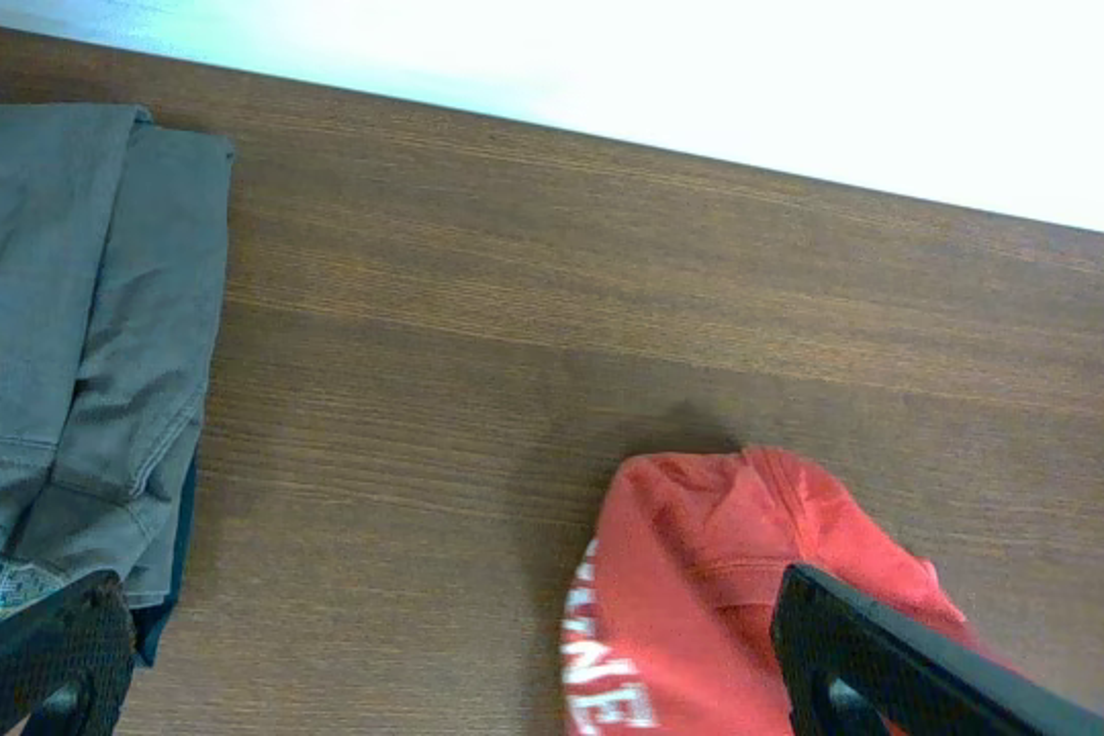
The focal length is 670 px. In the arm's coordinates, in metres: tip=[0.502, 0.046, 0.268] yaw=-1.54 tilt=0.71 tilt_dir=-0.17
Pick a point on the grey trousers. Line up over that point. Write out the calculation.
Grey trousers: pixel (17, 232)
Spot straight below the gripper: (366, 550)
Gap right in the picture ≈ -0.165 m
Gap up in the picture ≈ 0.137 m
Picture right, in the arm's axes = (cos(yaw), sin(yaw)) = (cos(-1.54), sin(-1.54)) = (0.031, -1.000)
Picture up, in the arm's axes = (-sin(yaw), cos(yaw)) = (1.000, 0.031)
Move = gap right * picture right + gap up * picture up = -0.165 * (0.031, -1.000) + 0.137 * (1.000, 0.031) = (0.132, 0.169) m
New position = tip + move = (0.502, 0.046) + (0.132, 0.169) = (0.634, 0.215) m
Length of the move = sqrt(0.132^2 + 0.169^2) = 0.214 m
Lined up before moving (within 0.02 m)? 0.214 >= 0.02, so no
